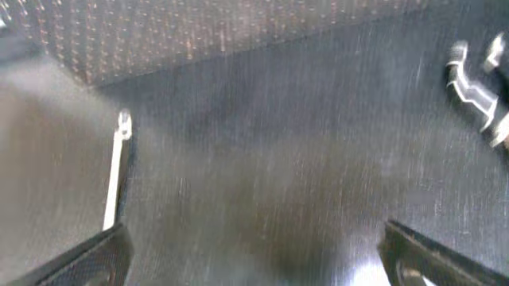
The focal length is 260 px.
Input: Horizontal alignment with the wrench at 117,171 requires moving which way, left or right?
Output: Left.
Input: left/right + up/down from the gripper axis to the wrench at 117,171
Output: 18.3 cm left, 11.1 cm down.
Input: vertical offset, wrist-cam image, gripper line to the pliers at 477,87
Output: 0.7 cm up.
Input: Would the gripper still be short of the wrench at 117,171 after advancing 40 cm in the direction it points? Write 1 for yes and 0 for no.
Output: 0
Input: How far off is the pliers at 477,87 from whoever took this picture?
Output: About 27.4 cm.
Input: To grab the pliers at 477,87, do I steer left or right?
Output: Right.
